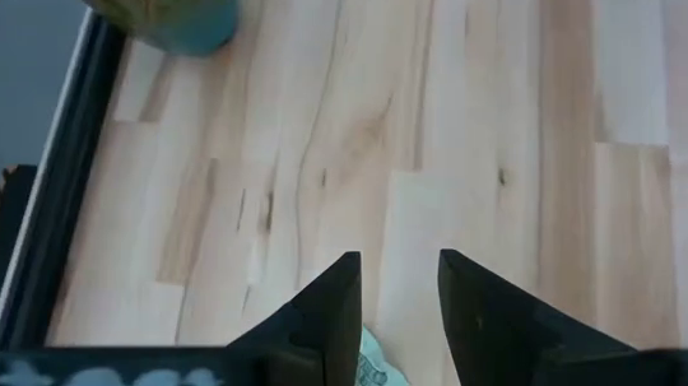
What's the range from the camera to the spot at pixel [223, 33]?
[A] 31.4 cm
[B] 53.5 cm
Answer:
A
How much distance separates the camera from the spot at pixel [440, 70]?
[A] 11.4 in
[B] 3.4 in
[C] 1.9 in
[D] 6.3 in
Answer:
A
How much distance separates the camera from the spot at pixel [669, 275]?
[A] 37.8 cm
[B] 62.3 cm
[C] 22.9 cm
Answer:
C
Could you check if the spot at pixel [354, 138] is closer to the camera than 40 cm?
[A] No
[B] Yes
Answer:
B
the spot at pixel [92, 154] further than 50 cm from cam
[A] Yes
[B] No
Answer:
B
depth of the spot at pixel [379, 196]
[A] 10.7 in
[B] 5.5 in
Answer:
A
